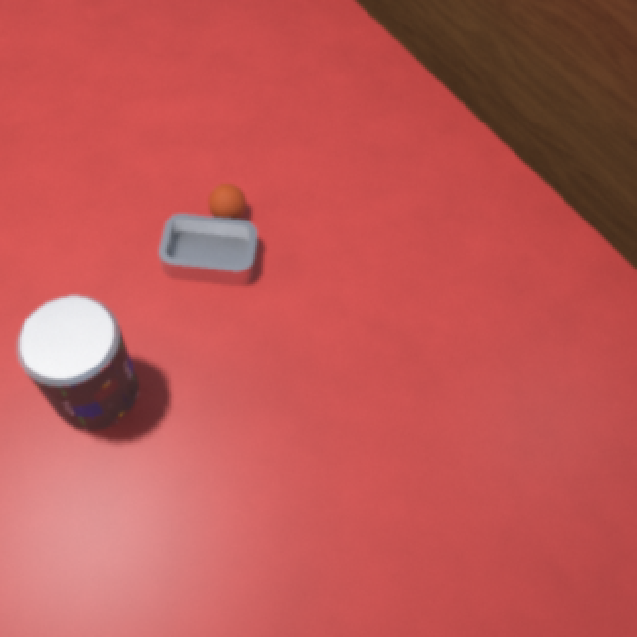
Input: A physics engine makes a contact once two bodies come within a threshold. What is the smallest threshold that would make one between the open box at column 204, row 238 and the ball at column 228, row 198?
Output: 0.006 m
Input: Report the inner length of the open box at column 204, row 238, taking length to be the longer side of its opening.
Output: 0.079 m
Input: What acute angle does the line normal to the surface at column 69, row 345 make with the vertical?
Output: 0 deg
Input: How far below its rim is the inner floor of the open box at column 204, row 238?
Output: 0.021 m
